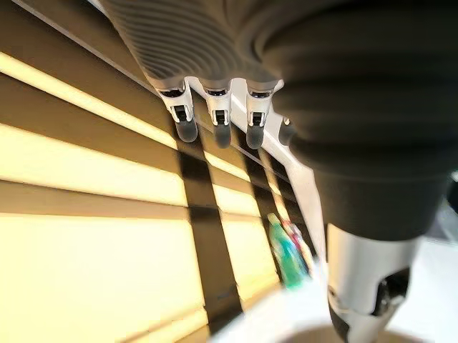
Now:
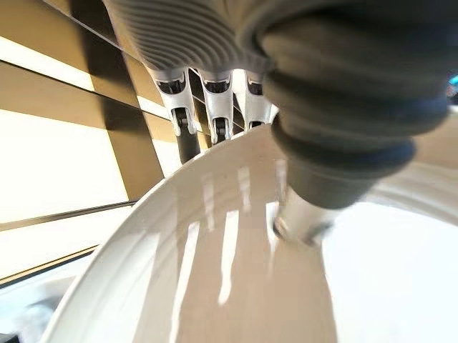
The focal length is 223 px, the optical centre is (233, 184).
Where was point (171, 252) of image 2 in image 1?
out of view
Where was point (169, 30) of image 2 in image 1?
on the gripper
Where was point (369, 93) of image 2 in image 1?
on the gripper
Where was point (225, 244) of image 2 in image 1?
out of view
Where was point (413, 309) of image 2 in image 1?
out of view
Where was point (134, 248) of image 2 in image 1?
out of view
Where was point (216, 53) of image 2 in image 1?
on the gripper
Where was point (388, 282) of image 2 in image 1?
out of view
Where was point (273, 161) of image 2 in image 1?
out of view
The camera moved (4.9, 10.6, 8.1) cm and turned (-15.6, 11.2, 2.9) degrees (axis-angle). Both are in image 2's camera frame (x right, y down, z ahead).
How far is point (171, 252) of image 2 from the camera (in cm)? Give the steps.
Match in image 1: out of view, so can't triangulate
Depth by eye ≈ 11.1 cm
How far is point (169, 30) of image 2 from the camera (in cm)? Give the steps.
Match in image 1: it moves with the camera, so can't triangulate
Depth by eye ≈ 7.1 cm
